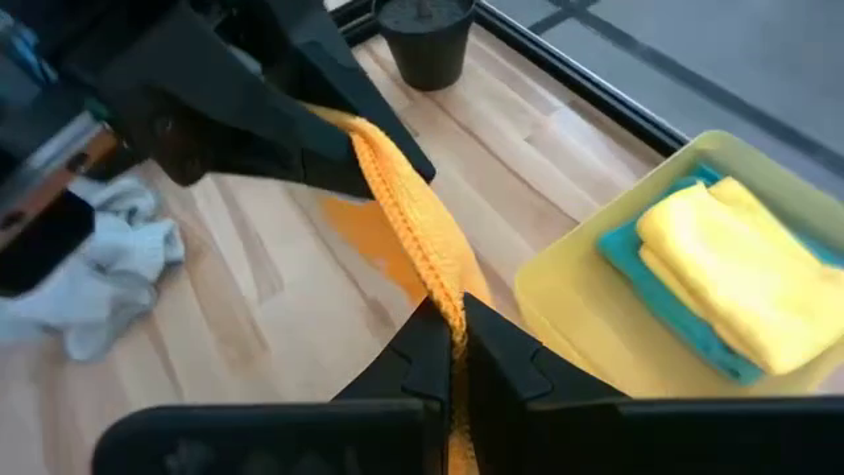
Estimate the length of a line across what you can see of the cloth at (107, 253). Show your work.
True size ≈ 17.3 cm
Edge pixels: (58, 332), (148, 189)
Apparent size = √((148 − 58)² + (332 − 189)²) = 169 px
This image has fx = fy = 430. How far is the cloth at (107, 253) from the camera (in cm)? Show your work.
Depth = focal length × true size / apparent size = 430 × 17.3 / 169 = 44.0 cm
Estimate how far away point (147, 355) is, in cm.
41.9
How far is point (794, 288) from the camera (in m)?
0.324
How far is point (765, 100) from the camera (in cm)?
158.1
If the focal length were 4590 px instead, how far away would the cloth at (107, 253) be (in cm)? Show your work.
Depth = focal length × true size / apparent size = 4590 × 17.3 / 169 = 469.9 cm
